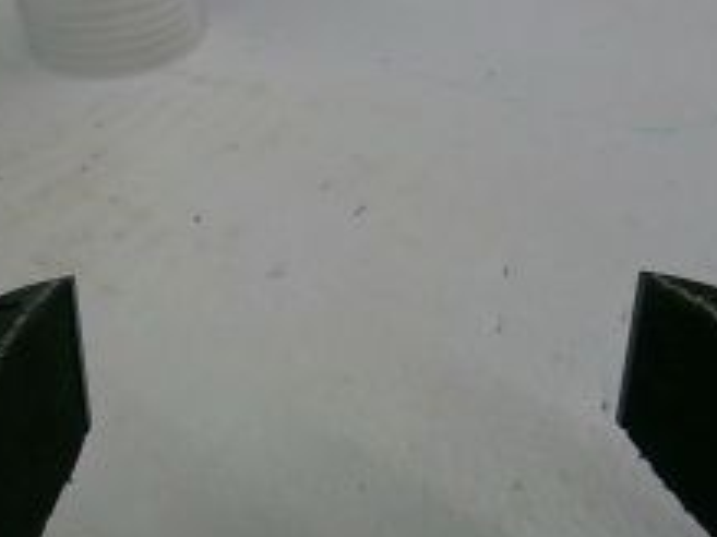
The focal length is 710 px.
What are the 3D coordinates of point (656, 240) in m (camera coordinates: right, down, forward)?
(0.073, -0.007, 0.186)

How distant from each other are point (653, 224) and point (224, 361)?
11.5cm

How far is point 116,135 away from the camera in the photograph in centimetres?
22.2

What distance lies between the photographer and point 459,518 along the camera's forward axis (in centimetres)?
12.9

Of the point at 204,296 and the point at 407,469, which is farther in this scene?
the point at 204,296

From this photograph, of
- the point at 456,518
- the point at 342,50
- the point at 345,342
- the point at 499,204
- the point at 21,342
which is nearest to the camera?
the point at 21,342

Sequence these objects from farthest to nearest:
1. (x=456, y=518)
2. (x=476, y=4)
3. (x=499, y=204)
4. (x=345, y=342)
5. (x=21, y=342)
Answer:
(x=476, y=4) > (x=499, y=204) > (x=345, y=342) > (x=456, y=518) > (x=21, y=342)

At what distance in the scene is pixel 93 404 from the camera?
145 millimetres

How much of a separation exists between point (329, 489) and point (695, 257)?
10.9 cm

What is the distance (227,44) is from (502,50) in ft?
0.333

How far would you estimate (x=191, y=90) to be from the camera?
243mm

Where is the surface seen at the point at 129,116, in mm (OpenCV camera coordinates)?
(-77, -51, 231)

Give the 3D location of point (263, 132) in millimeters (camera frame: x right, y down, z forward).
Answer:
(-30, -43, 223)

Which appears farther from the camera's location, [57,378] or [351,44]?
[351,44]

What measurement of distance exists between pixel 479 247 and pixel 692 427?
99 millimetres

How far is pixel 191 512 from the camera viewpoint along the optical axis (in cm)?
12.8

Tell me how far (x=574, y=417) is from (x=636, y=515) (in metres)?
0.022

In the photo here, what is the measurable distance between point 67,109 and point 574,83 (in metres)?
0.170

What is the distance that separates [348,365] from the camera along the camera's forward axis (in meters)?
0.155

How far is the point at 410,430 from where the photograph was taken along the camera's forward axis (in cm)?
14.3

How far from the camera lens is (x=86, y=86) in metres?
0.246

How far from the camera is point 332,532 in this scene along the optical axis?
126mm

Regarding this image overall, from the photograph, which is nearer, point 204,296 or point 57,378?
point 57,378
